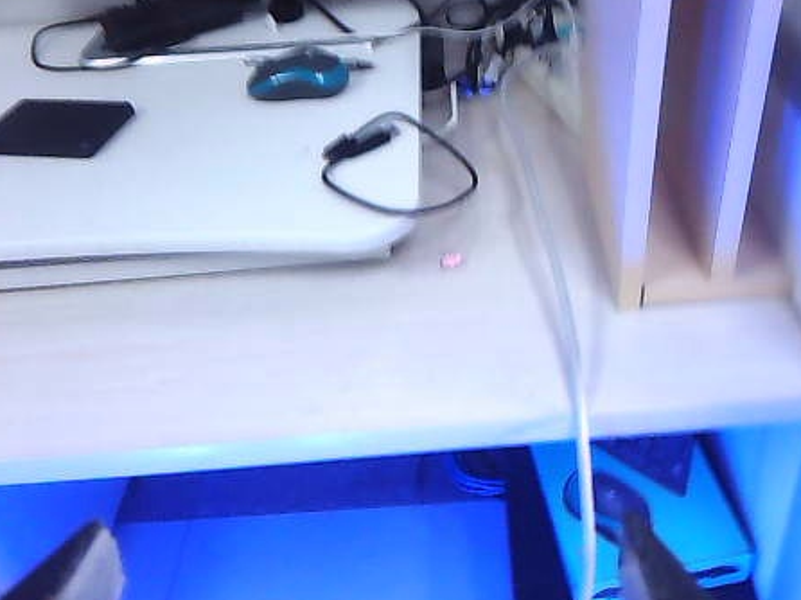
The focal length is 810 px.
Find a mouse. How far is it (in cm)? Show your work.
Pixel: (297, 76)
Opposite edges: (252, 75), (349, 75)
Apparent size = 349 - 252 = 97 px
True size ≈ 8.9 cm
Depth = focal length × true size / apparent size = 810 × 8.9 / 97 = 74.3 cm
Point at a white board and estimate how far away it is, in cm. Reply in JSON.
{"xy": [189, 202], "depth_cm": 63.5}
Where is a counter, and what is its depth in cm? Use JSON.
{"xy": [315, 374], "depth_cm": 55.2}
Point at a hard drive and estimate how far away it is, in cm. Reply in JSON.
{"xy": [52, 126], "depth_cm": 74.6}
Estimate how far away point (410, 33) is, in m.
0.86
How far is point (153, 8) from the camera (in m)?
0.89
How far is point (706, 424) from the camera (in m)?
0.52
